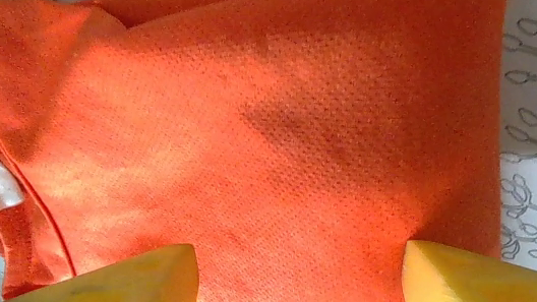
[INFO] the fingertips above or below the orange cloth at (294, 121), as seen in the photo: below
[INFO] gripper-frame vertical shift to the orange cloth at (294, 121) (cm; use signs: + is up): 3
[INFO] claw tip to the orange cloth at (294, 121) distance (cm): 3
